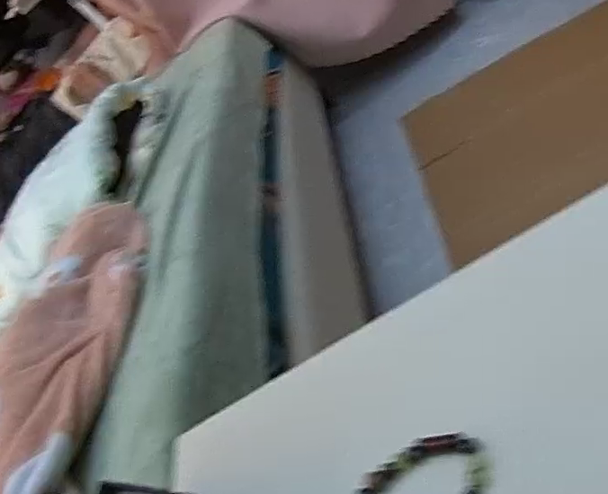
greater camera distance (pixel column 183, row 233, pixel column 403, row 351): pixel column 183, row 233
measured depth of pixel column 53, row 493: 42.3 cm
depth at pixel column 15, row 159: 180.2 cm
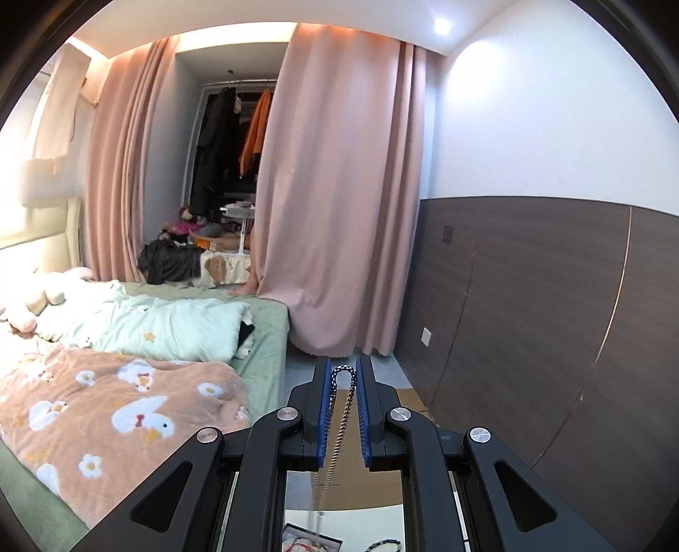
greater camera distance (pixel column 516, row 394, pixel column 458, row 262): pixel column 458, row 262
measured depth of pixel column 357, row 303: 165.0 cm
depth at pixel column 148, row 316: 83.2 cm
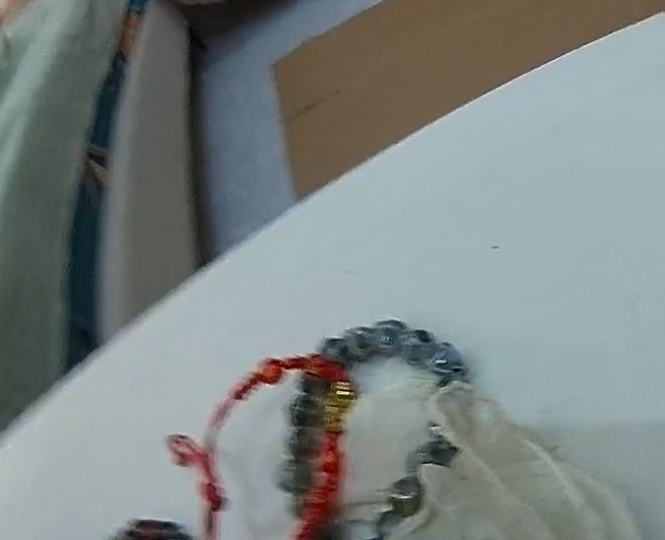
greater camera distance (pixel column 432, row 359, pixel column 79, row 34): pixel column 79, row 34
measured depth of pixel column 59, row 339: 50.2 cm
depth at pixel column 261, row 139: 111.5 cm
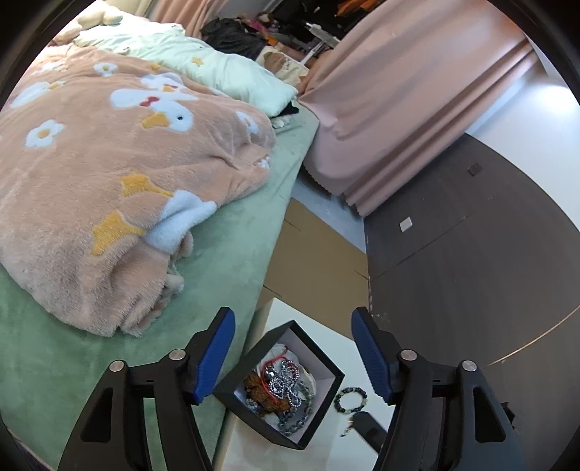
greater camera distance (pixel column 255, row 434, pixel column 323, row 176): pixel column 323, row 176
measured depth of pixel column 118, row 290: 16.0 cm
depth at pixel column 362, row 284: 130.7 cm
